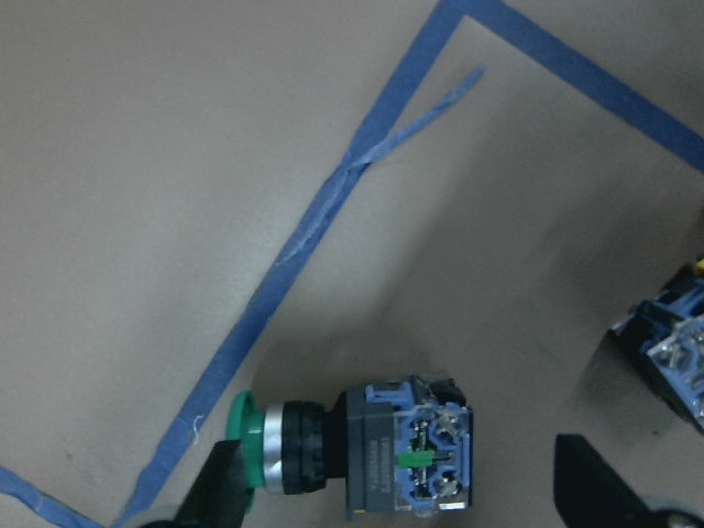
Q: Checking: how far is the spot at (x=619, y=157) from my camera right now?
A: 175 mm
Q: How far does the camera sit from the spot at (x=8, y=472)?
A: 195 mm
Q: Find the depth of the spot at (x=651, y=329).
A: 165 mm
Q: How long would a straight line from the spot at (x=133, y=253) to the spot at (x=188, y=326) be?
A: 33 mm
